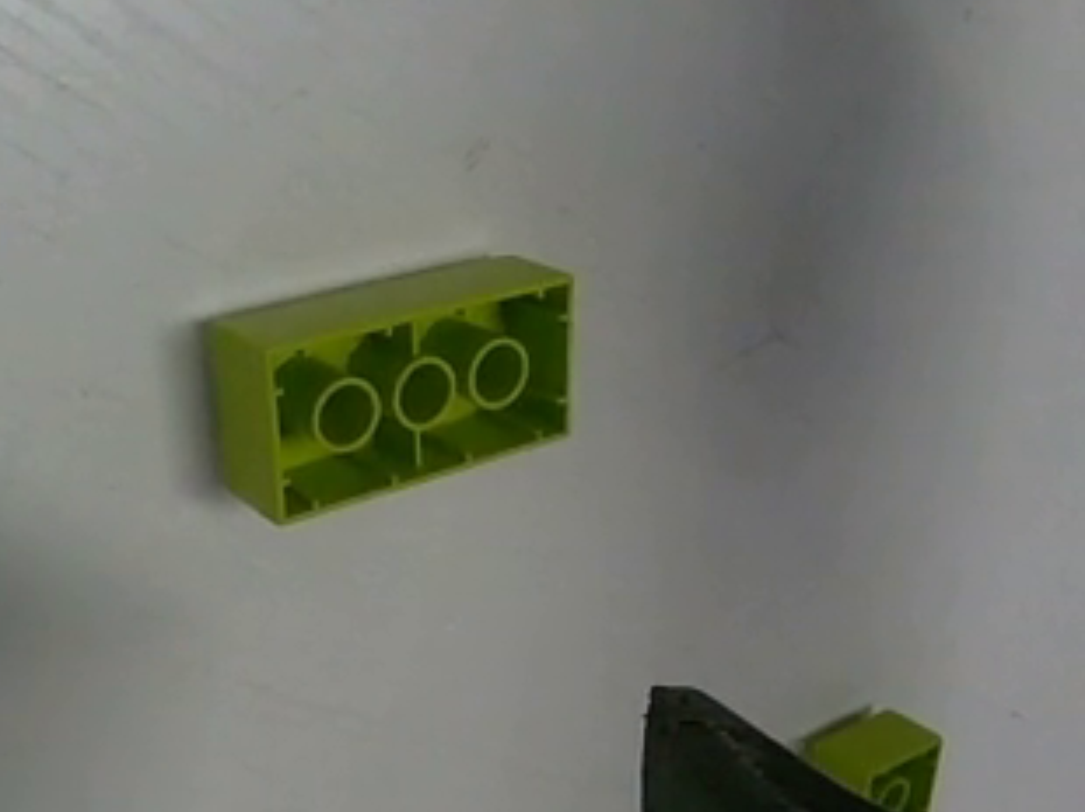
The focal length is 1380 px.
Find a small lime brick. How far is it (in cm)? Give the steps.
Position in the image: (869, 761)
Endpoints: (823, 727), (936, 783)
Size in the image = √((936 - 823)² + (783 - 727)²) = 126 px
Actual size ≈ 3.6 cm
Distance = focal length × actual size / size in the image = 1380 × 3.6 / 126 = 39.4 cm
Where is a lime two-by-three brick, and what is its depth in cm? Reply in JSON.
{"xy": [397, 390], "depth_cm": 23.5}
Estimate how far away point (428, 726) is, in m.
0.301
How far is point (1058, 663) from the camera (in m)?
0.447
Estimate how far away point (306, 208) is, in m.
0.238
